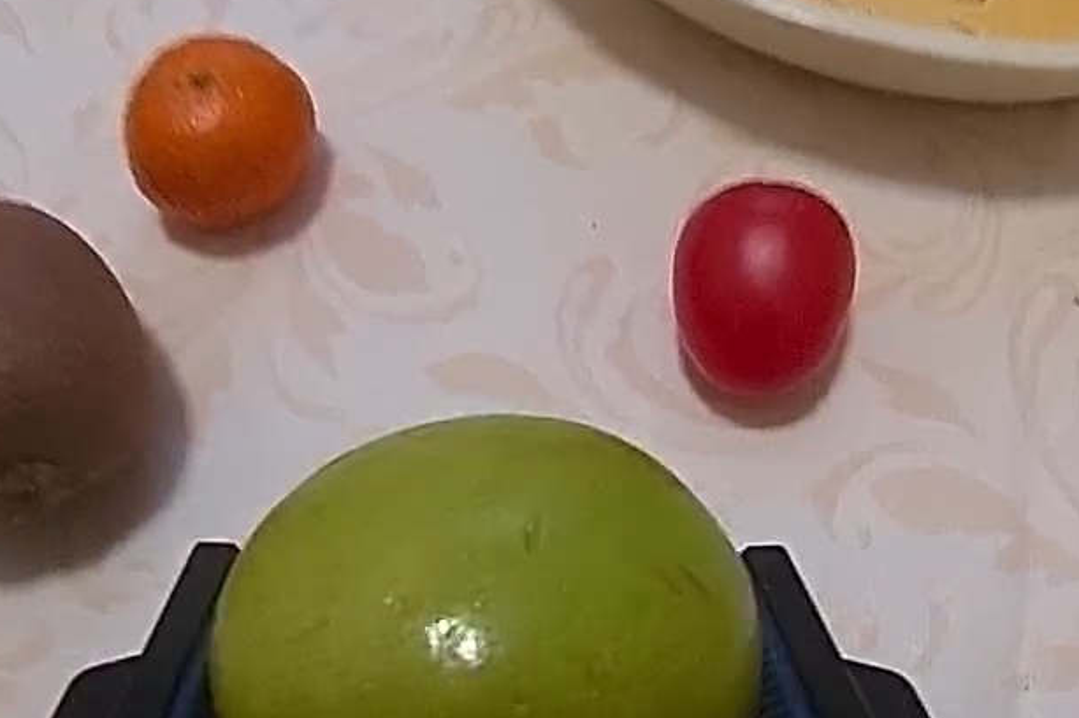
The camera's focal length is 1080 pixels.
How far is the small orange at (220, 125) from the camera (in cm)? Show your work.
Physical size ≈ 3.5 cm
Opposite edges: (175, 217), (261, 46)
Apparent size = √((261 - 175)² + (217 - 46)²) = 191 px
Distance = focal length × physical size / apparent size = 1080 × 3.5 / 191 = 19.8 cm
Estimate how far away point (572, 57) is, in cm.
21.7
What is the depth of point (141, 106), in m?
0.19
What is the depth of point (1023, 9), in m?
0.21
